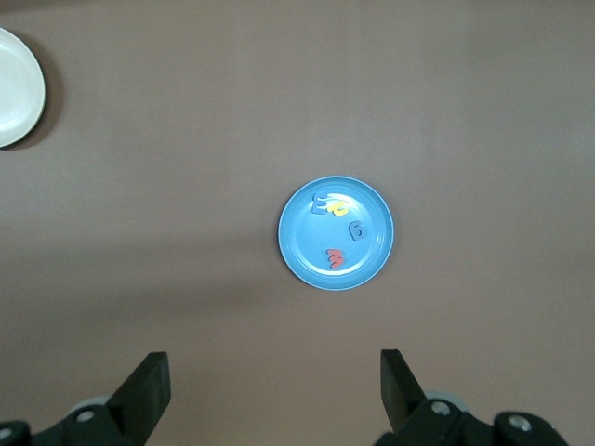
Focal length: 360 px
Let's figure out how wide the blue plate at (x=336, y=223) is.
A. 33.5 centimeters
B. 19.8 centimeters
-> B. 19.8 centimeters
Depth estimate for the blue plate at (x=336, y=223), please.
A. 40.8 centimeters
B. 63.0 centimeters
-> B. 63.0 centimeters
